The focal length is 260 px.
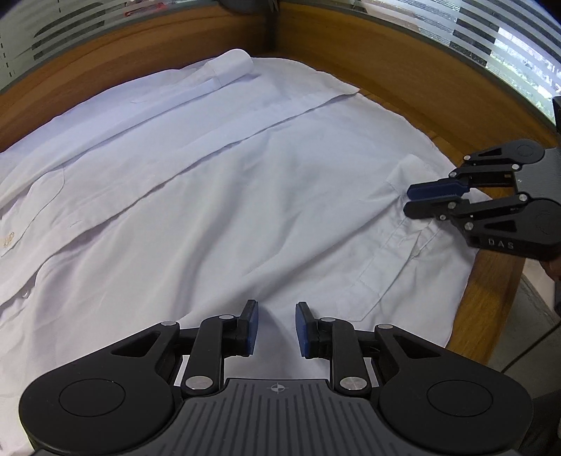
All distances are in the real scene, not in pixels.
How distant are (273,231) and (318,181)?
0.238 feet

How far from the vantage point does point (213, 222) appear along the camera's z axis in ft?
0.67

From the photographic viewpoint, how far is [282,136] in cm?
27.5

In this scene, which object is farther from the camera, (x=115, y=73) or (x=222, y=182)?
(x=115, y=73)

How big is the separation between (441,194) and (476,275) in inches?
3.33

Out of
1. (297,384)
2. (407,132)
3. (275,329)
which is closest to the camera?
(297,384)

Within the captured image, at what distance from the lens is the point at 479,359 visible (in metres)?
0.15

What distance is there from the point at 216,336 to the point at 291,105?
0.32 metres

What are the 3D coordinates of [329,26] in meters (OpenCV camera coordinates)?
(0.088, -0.393, 0.355)

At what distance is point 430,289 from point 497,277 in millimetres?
97

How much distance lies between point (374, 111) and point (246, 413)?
1.281 feet

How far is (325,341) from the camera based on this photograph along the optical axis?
9.8 centimetres

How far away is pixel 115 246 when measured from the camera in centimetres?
18.7

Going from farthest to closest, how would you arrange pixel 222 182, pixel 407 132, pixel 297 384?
pixel 407 132, pixel 222 182, pixel 297 384

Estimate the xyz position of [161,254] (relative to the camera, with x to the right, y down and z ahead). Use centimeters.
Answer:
(-9.0, 0.9, 18.5)

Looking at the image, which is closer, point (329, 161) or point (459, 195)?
point (459, 195)

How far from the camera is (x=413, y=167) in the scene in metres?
0.24

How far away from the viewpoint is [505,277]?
0.634 feet

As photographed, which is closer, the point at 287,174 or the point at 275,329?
the point at 275,329

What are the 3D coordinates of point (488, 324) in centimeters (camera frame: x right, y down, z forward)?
(18.1, 7.2, 16.8)

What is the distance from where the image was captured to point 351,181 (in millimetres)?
243

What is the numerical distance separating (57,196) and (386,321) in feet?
1.08

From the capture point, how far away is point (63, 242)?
17.4cm
